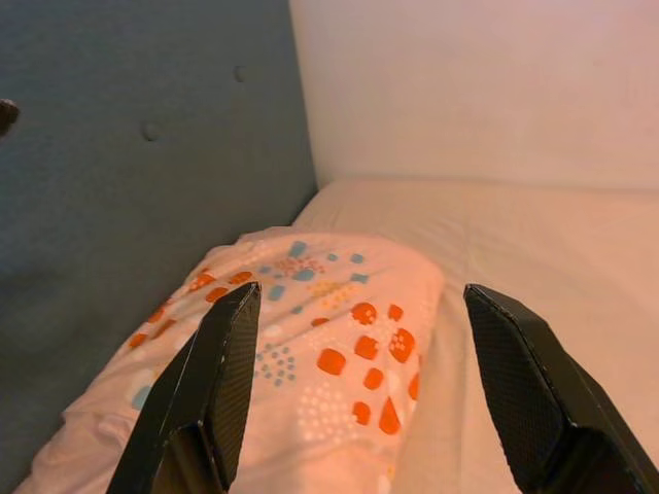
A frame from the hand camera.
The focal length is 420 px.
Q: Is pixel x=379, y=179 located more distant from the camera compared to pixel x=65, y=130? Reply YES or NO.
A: YES
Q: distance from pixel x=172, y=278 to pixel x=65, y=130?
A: 22.5 centimeters
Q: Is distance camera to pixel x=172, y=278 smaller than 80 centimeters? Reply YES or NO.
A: YES
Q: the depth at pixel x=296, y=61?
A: 81.4 centimeters
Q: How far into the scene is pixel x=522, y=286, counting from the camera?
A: 64.3 centimeters
